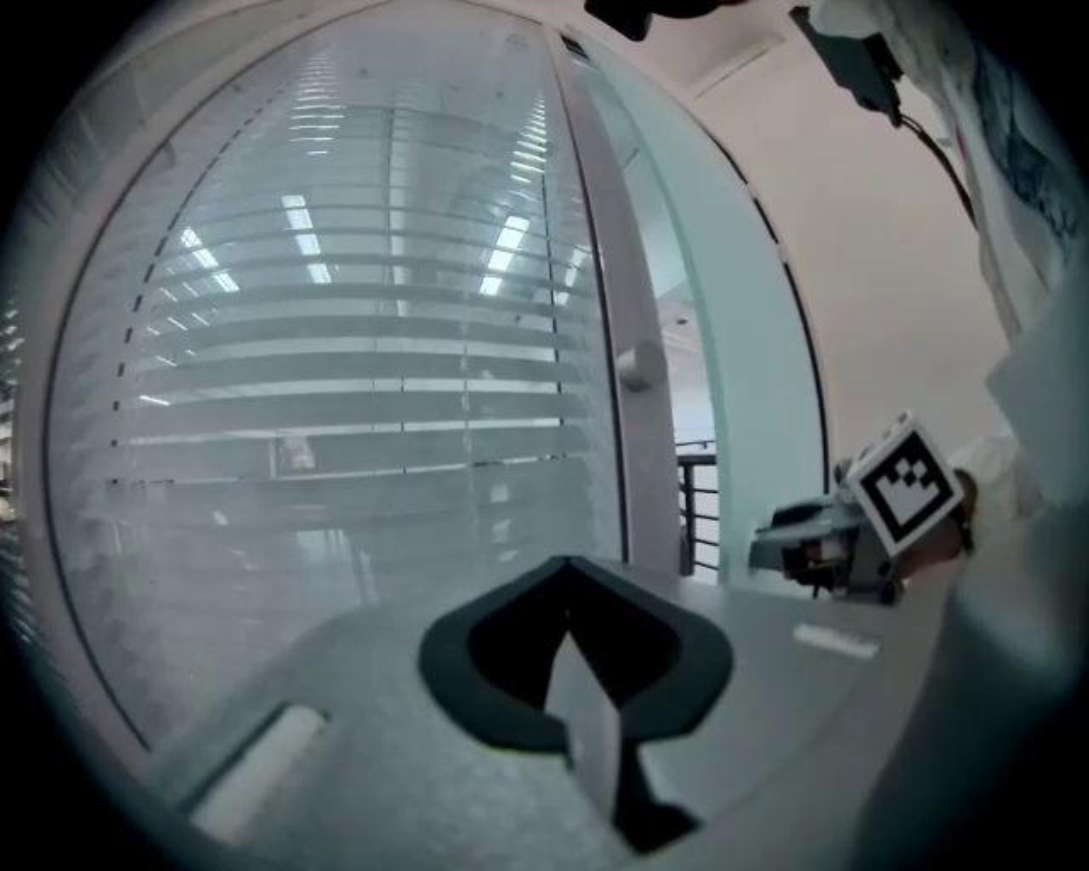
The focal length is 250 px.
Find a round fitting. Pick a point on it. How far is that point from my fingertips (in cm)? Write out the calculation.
Where the fingertips would meet: pixel (569, 547), depth ≈ 11.0 cm
Round fitting: pixel (637, 368), depth ≈ 15.0 cm
Ahead = object depth − fingertip depth = 15.0 − 11.0 = 4.0 cm
Right of the fingertips ≈ 4.4 cm
Down from the fingertips ≈ -9.2 cm
Straight-line distance = √(ahead² + right² + down²) = √(4.0² + 4.4² + (-9.2)²) = 11.0 cm
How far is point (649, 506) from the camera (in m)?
0.16
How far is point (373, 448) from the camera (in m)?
0.11
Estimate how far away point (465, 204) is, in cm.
13.2
